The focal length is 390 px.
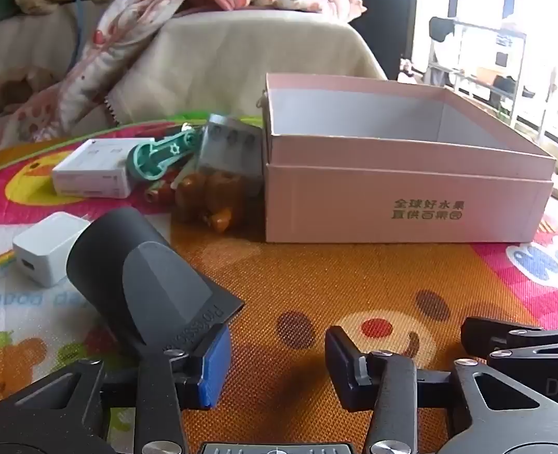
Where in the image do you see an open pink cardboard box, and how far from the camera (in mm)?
[404,192], 224 mm

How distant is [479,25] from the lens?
1942 mm

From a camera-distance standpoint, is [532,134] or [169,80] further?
[532,134]

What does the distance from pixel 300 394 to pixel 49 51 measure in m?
1.115

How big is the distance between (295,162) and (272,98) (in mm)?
189

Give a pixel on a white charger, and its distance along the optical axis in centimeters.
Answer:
[46,246], 18.5 centimeters

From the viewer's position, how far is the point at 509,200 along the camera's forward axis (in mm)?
230

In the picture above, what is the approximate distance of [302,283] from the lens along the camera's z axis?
207 mm

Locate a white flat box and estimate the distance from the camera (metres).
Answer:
(93, 174), 0.270 metres

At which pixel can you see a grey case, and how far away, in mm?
[230,148], 297 mm

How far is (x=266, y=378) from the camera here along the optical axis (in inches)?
6.07

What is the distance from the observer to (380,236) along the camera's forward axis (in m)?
0.239

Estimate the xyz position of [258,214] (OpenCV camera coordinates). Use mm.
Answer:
(-14, -9, 266)

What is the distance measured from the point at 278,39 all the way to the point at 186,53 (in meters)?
0.114

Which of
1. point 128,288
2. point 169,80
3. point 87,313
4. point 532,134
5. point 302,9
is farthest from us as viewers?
point 532,134

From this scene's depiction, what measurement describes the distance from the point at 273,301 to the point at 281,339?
0.088 ft

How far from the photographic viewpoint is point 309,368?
0.522 ft

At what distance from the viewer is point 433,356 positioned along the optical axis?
6.48 inches

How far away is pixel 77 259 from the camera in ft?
0.504

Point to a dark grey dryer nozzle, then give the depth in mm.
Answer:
[150, 280], 156 mm

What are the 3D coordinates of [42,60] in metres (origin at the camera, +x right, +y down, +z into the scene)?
(-0.656, -0.474, 0.868)

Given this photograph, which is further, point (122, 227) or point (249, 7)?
point (249, 7)
